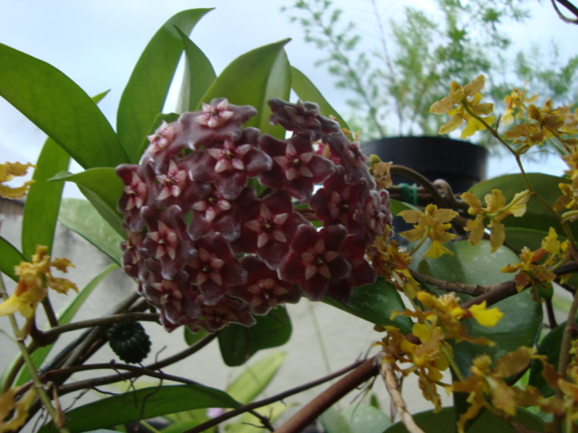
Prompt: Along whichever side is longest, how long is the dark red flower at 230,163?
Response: 2 cm

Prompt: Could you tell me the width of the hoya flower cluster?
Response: 7 cm

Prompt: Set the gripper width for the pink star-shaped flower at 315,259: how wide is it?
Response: 2 cm

